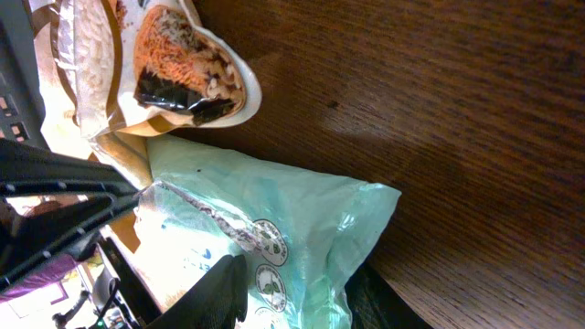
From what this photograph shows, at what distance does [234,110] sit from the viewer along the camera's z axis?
0.093 metres

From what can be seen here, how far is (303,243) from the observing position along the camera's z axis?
7.4 cm

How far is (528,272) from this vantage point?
64 mm

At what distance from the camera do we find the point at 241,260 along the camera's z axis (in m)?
0.091

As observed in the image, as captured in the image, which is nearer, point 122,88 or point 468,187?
point 468,187

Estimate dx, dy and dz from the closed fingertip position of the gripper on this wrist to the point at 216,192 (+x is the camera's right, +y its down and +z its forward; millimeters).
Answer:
(-24, -25, 2)

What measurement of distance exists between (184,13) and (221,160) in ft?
0.159

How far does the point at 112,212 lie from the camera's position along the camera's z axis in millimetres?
141

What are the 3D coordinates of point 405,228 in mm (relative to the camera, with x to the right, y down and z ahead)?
(32, 18, 83)

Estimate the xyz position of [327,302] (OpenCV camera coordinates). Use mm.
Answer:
(10, 36, 77)

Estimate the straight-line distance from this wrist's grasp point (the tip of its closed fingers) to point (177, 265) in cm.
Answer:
5.3

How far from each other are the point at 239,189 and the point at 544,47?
0.255ft

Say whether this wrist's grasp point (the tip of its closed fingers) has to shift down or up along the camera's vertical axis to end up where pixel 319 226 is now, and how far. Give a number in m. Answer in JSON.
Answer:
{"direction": "up", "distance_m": 0.019}

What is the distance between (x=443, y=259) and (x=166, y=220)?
0.324 ft

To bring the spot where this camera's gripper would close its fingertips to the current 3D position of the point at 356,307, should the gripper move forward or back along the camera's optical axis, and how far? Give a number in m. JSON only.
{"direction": "back", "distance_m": 0.023}

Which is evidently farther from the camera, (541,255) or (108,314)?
(108,314)

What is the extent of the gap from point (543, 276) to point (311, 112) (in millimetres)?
69

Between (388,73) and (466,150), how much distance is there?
25 mm

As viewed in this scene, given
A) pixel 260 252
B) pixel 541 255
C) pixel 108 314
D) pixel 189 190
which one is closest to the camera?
pixel 541 255

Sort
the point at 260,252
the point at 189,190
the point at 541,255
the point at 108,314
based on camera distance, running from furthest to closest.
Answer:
the point at 108,314
the point at 189,190
the point at 260,252
the point at 541,255

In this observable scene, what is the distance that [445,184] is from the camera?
71 millimetres

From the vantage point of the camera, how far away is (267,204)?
83 mm

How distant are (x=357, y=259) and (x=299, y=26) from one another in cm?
6.7

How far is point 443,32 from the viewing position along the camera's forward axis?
61 millimetres

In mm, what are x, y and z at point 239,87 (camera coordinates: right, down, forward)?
(-15, -23, 90)

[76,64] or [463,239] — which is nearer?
[463,239]

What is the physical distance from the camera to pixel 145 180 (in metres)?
0.132
